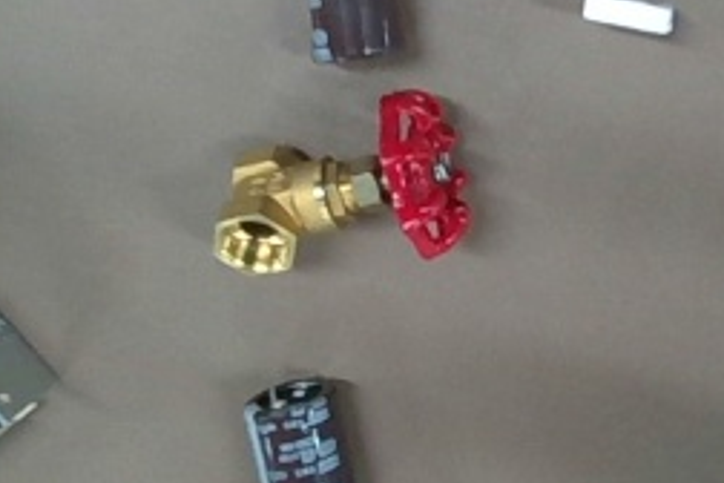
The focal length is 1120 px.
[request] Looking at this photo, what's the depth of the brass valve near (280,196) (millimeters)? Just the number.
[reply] 336
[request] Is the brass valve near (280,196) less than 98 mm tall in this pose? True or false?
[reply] true
